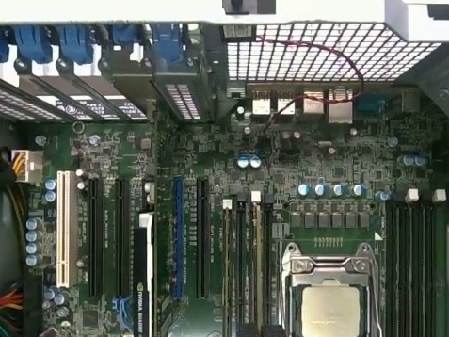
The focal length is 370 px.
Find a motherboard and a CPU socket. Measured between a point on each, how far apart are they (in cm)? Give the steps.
Motherboard: at (230, 224), depth ≈ 28.2 cm
CPU socket: at (329, 291), depth ≈ 27.8 cm
Difference in the image plane ≈ 8.9 cm
Depth difference = 28.2 - 27.8 = 0.4 cm
Total distance = sqrt(difference in the image plane^2 + depth difference^2) = sqrt(8.9^2 + 0.4^2) = 8.9 cm
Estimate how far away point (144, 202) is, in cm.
24.3
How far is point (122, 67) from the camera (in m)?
0.177
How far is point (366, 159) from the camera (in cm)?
28.6
